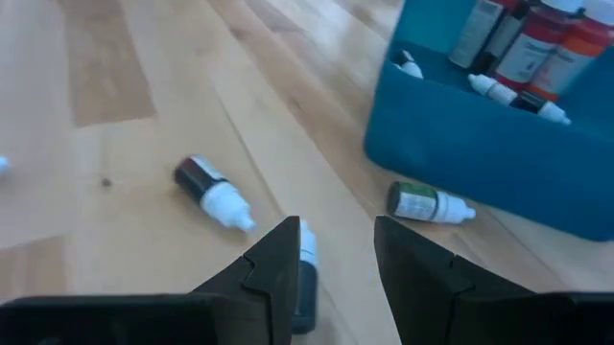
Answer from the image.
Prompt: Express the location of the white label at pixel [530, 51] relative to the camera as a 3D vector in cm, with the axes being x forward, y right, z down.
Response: (26.6, 19.2, -10.6)

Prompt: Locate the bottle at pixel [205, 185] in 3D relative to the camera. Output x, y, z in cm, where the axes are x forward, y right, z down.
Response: (14.7, -4.8, 0.5)

